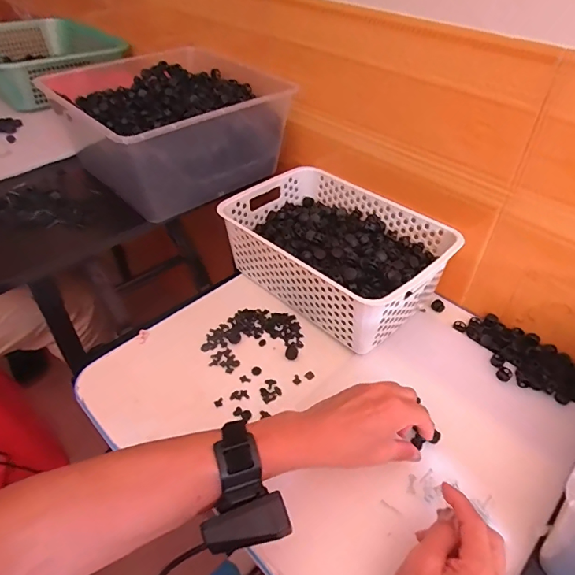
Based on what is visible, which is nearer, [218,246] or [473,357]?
[473,357]

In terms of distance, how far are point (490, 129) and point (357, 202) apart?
0.225m

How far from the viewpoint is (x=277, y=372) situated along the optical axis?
575mm

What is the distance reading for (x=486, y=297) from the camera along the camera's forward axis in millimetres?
630

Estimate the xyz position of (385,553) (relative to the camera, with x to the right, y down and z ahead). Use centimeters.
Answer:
(9.2, 25.1, 41.5)

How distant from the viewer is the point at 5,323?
84.1 centimetres

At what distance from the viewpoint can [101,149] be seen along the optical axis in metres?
0.805

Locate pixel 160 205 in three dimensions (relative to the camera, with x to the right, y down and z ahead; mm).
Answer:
(-198, -128, 685)

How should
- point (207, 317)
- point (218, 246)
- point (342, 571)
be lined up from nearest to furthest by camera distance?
point (342, 571), point (207, 317), point (218, 246)

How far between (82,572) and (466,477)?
14.59 inches

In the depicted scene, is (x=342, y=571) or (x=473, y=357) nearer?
(x=342, y=571)

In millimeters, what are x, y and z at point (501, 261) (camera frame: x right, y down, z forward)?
(285, -35, 587)

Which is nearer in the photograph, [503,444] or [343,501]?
[343,501]

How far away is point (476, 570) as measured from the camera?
334mm

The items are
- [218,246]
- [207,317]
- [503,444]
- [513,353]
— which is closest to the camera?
[503,444]

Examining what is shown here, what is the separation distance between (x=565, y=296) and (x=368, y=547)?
38.8 centimetres

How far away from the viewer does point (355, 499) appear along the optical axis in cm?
45.3

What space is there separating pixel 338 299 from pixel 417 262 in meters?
0.139

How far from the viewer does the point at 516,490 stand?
460 mm

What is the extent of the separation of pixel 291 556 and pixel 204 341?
292 mm

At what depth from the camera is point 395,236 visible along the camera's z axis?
678 mm

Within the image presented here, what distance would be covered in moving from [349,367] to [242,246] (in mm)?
239

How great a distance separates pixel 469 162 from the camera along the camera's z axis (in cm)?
58.8
